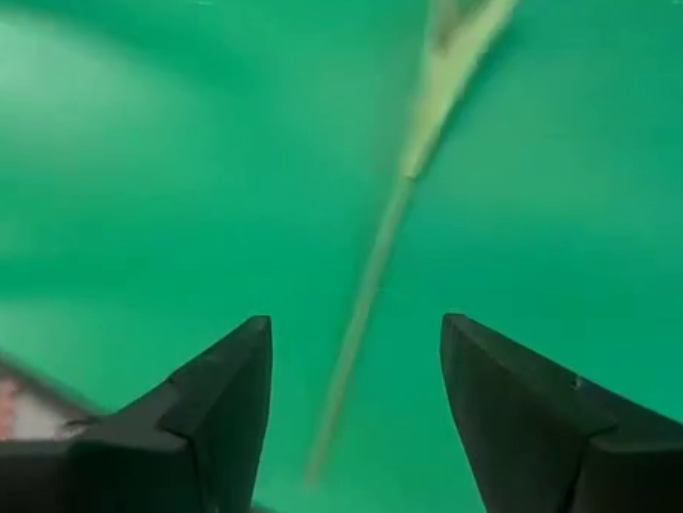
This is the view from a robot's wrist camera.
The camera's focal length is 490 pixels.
> Can you tell how far the spot at pixel column 682, row 89 is from the camera? Answer in centimetres.
21.6 cm
> Estimate how far from the lens the spot at pixel column 523, row 141 is. Answer in centimetres.
24.4 cm
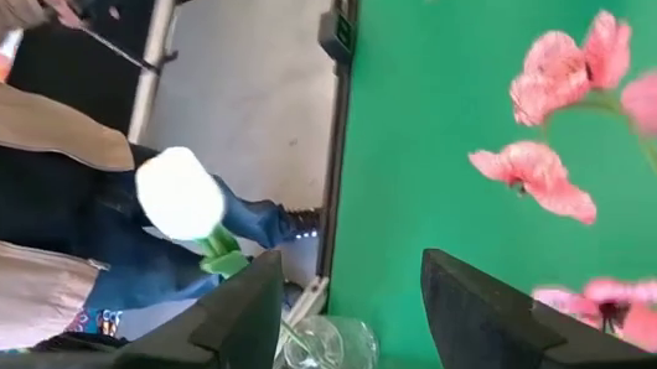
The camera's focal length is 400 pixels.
> Can you tell how far the spot at pixel column 573, row 240 is from the camera? Answer in centimetres.
36.1 cm
> Estimate how far from the lens the spot at pixel column 562, row 103 is. Answer in centimetres.
40.3 cm
